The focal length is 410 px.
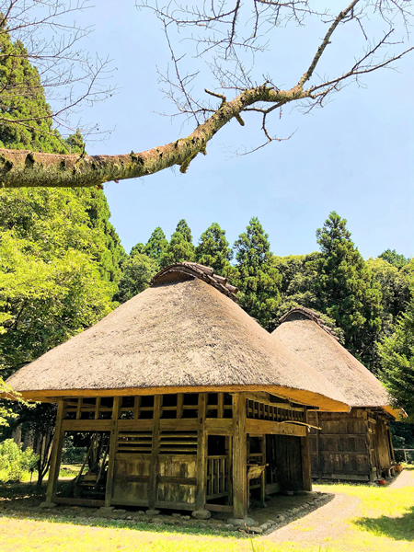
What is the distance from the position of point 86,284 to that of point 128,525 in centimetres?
881

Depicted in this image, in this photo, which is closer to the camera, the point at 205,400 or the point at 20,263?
the point at 205,400

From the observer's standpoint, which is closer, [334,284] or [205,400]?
[205,400]

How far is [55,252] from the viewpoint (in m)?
15.3

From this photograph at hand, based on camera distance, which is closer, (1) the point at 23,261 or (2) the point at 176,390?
(2) the point at 176,390

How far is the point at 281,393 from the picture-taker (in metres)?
8.18

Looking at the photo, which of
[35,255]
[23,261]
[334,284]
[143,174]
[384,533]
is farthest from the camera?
[334,284]

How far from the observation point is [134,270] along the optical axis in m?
32.3

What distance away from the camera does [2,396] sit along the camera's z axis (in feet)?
30.5

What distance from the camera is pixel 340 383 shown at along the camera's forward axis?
49.6 feet

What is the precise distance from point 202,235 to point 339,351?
1832 centimetres

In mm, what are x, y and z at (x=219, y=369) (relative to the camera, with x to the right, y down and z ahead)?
(216, 1621, 7129)

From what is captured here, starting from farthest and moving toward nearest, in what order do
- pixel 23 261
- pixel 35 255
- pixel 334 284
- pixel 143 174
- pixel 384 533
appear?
pixel 334 284, pixel 35 255, pixel 23 261, pixel 384 533, pixel 143 174

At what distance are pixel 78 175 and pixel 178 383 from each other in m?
5.08

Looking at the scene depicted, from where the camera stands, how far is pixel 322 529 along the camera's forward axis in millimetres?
7496

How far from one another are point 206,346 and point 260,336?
7.20 ft

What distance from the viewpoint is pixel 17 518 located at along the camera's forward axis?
7.89 metres

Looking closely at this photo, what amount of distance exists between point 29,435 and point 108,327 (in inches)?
513

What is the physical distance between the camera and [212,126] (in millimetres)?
3924

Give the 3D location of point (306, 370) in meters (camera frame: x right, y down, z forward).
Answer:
(2.45, 2.32, 10.09)

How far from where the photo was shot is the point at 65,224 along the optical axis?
16.5 metres

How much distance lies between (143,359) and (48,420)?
19.4ft

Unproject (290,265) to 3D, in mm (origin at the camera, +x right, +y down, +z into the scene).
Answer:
(7523, -956, 37094)
